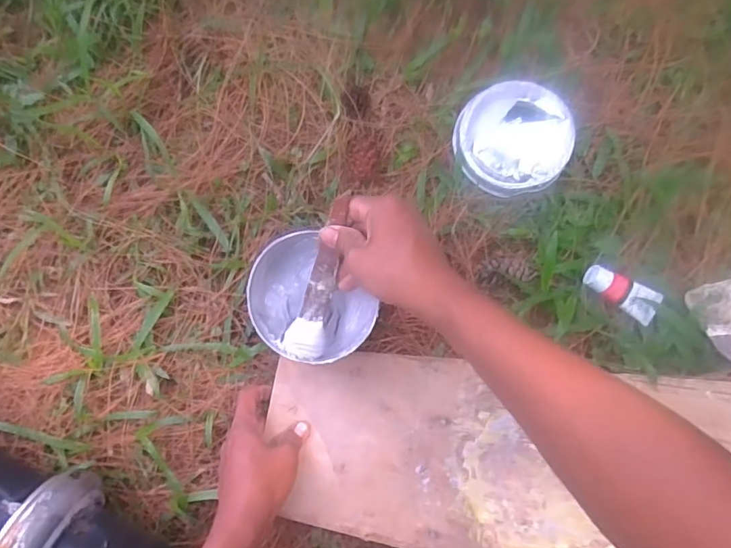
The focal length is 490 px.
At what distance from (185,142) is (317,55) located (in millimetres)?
187

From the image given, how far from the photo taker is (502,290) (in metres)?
0.555

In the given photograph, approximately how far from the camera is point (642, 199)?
56.3 centimetres

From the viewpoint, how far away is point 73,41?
574 mm

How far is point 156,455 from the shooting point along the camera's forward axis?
0.516m

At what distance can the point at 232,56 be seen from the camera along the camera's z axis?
587mm

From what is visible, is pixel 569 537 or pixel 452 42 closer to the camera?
pixel 569 537

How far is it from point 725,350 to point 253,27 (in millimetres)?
614

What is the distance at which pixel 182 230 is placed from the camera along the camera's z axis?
22.01 inches

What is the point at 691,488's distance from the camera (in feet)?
0.886

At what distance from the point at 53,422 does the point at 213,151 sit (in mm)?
353

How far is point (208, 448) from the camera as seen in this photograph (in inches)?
21.05

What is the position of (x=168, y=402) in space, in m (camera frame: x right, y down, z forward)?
(-0.222, 0.144, 0.531)

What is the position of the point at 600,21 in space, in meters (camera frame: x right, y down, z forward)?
(0.271, -0.295, 0.604)

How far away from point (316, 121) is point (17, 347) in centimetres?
43.0

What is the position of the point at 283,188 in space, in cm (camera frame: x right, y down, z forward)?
(-9.6, -9.9, 55.9)

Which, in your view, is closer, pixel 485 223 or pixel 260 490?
pixel 260 490

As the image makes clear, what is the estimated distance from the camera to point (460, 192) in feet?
1.869

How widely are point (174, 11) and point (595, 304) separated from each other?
1.946 ft

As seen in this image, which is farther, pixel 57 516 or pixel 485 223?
pixel 485 223

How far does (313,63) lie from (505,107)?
0.735 feet
